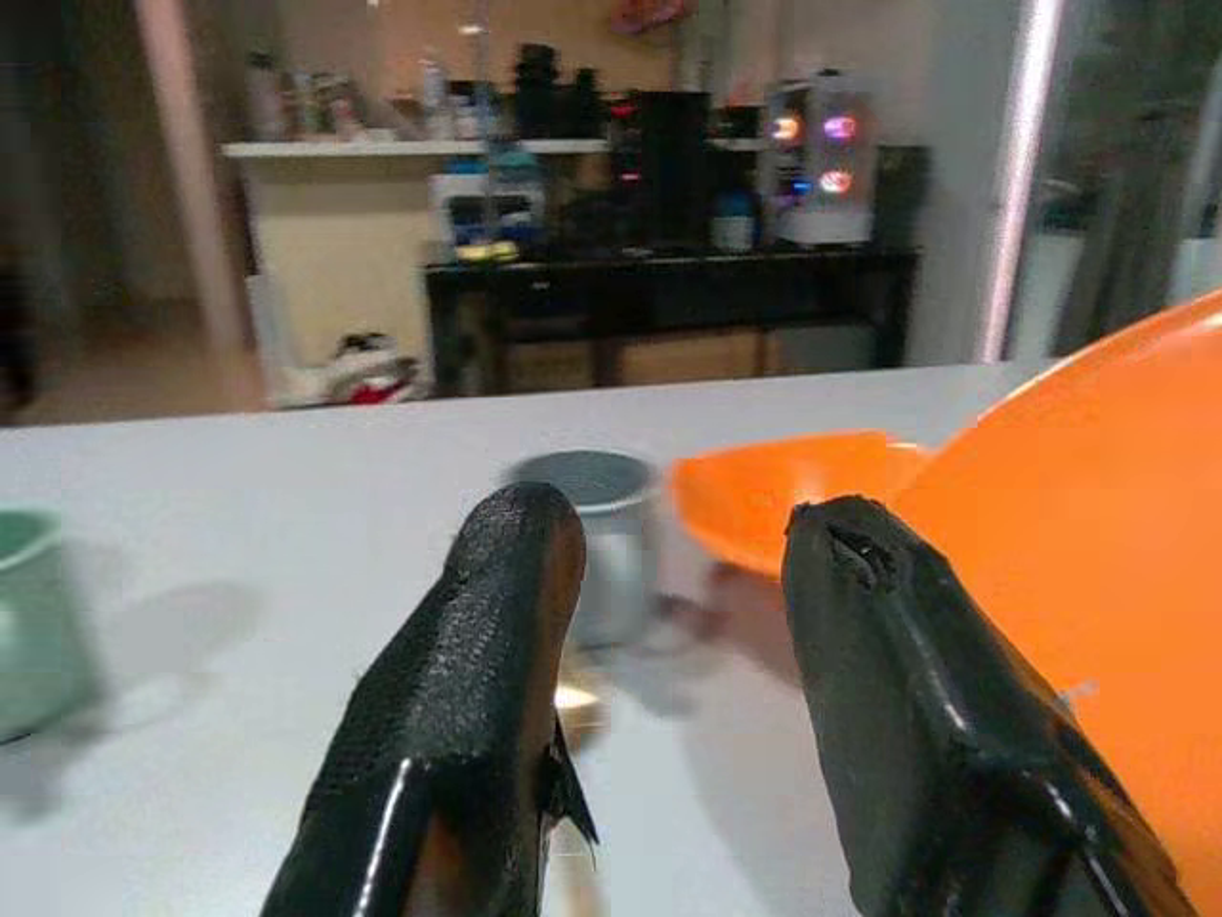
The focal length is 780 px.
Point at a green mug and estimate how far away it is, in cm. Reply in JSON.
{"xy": [48, 679], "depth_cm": 33.7}
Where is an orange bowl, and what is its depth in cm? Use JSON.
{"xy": [736, 495], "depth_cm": 48.4}
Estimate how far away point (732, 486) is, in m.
0.486
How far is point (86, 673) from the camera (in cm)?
36.3
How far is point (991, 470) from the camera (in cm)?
26.3
